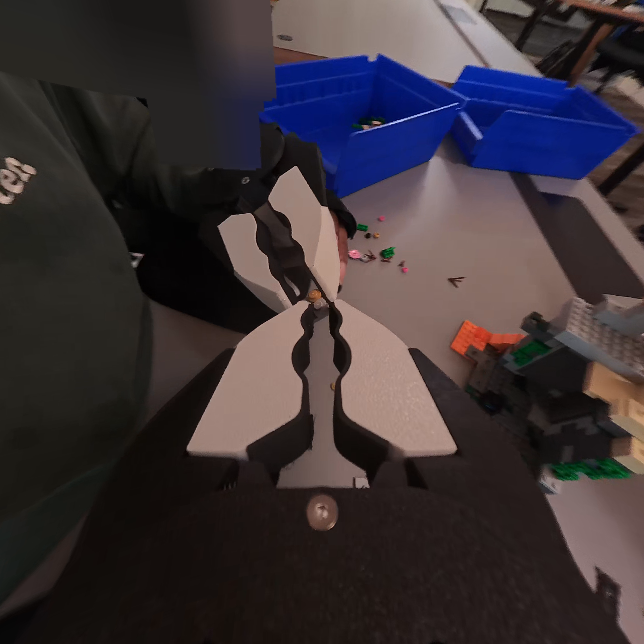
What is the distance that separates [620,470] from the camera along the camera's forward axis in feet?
0.63

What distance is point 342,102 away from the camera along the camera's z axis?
0.53m

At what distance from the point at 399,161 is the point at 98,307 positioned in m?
0.47

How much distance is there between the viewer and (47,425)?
0.506ft

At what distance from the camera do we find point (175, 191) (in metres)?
0.30

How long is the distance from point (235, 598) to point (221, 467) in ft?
0.08

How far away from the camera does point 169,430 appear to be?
6.8 centimetres

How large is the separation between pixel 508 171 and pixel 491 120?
186mm

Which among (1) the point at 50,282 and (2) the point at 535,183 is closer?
(1) the point at 50,282

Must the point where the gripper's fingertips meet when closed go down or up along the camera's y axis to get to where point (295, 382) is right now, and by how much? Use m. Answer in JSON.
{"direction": "down", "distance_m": 0.027}

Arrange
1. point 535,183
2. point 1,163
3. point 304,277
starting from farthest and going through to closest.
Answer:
1. point 535,183
2. point 304,277
3. point 1,163

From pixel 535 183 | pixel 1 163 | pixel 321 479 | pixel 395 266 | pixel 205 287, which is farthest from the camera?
pixel 535 183

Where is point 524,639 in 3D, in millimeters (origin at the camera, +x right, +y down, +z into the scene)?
(27, 43, 37)

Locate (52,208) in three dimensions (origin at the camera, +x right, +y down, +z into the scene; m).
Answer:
(-0.173, -0.073, 0.174)

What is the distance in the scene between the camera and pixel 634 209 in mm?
2065

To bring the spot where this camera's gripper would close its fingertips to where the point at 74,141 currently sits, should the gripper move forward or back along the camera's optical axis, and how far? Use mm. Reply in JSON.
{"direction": "forward", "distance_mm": 113}

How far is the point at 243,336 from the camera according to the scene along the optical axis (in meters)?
0.28

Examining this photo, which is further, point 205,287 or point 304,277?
point 304,277

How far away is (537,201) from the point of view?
51.1 centimetres

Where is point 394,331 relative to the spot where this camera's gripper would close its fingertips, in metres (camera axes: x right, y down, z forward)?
(0.083, 0.020, 0.168)

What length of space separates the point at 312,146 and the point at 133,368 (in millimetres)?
218

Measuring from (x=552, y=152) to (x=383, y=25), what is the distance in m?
0.68

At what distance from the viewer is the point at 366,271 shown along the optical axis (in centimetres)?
35.6

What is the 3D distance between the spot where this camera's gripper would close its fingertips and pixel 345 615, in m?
0.12

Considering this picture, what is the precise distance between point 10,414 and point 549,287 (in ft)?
1.82

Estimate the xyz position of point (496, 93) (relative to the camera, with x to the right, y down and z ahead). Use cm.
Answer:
(38.6, -50.7, 59.8)

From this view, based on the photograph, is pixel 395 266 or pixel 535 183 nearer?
pixel 395 266
